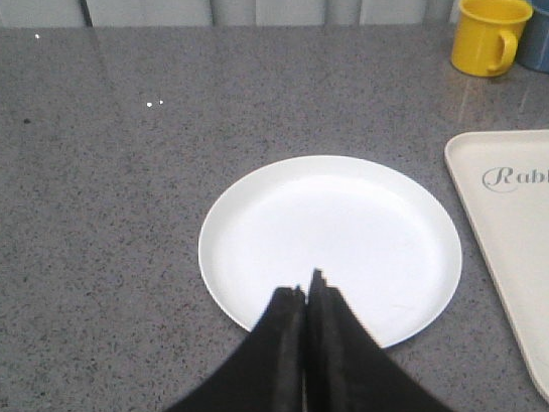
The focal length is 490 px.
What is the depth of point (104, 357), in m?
0.308
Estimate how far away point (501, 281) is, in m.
0.347
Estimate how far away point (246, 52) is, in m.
0.596
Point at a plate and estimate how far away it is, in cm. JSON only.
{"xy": [347, 217], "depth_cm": 39.6}
